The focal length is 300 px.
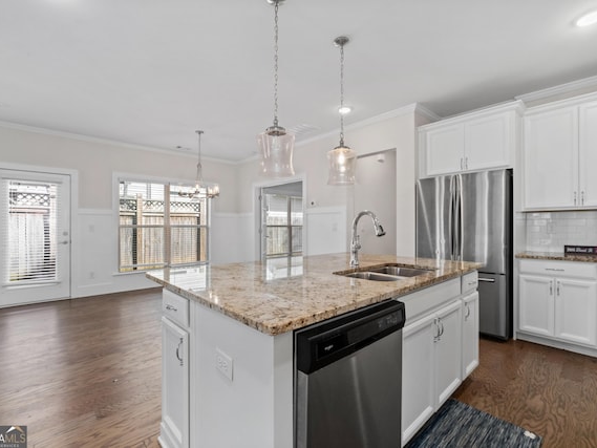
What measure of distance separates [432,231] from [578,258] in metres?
1.30

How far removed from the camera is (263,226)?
6836 mm

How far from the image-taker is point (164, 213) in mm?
6052

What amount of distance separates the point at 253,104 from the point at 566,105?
3359 mm

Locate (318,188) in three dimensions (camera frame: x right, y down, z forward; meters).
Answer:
(0.34, -0.61, 5.12)

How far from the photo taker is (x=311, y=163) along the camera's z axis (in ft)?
17.3

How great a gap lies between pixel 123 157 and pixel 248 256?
3229 mm

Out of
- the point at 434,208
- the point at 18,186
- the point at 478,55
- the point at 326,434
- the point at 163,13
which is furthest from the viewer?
the point at 18,186

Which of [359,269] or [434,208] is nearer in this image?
[359,269]

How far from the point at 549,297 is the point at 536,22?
2.45 metres

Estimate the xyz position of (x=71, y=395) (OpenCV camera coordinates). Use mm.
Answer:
(-1637, 1235, 2139)

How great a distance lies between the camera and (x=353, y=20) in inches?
88.4

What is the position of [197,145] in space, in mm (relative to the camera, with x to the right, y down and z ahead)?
(-1930, -1504, 5689)

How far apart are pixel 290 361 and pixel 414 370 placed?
0.96 metres

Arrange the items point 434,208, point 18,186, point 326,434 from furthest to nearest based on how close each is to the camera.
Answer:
1. point 18,186
2. point 434,208
3. point 326,434

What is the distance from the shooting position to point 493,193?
315 cm

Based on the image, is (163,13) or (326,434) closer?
(326,434)

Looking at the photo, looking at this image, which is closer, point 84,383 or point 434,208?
point 84,383

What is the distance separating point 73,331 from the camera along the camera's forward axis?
3.41m

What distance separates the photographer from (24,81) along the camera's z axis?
10.3 ft

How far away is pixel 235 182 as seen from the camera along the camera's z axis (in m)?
7.17

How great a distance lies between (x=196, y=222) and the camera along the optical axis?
6.55 m

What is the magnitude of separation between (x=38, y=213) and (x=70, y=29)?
11.8 feet
